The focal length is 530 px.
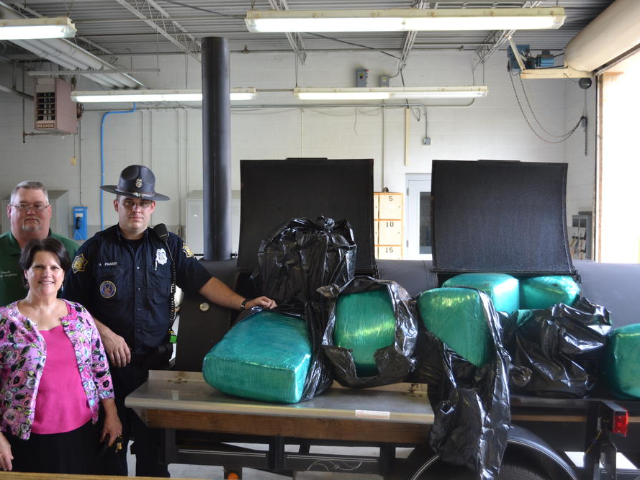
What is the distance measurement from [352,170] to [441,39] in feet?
19.6

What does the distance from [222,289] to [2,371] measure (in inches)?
36.0

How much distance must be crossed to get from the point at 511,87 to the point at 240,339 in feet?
25.3

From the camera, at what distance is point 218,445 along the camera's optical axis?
1.97 metres

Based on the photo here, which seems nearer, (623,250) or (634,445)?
(634,445)

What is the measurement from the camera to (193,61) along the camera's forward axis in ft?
28.4

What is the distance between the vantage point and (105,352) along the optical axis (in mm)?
2162

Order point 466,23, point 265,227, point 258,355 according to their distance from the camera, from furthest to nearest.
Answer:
point 466,23
point 265,227
point 258,355

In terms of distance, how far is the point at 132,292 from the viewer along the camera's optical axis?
2335 millimetres

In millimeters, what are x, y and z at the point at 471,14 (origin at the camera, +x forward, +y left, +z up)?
(4390, -1268, 1879)

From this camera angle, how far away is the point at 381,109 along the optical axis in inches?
333

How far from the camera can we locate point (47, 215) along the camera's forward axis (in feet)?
8.63

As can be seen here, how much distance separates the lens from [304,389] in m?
1.76

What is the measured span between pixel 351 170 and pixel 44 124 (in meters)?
6.78

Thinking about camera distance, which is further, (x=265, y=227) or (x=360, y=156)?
(x=360, y=156)

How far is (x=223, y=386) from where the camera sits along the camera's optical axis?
5.87 ft

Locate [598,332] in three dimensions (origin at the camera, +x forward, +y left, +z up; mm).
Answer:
(1893, -1004, -334)

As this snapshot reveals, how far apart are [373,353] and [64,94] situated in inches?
311

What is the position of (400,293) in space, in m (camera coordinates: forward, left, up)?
(2.01, -0.31, -0.21)

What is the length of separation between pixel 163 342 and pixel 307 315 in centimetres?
79

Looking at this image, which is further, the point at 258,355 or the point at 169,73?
the point at 169,73

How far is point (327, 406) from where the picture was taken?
1.72 meters

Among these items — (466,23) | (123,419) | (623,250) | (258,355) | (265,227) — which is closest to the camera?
(258,355)
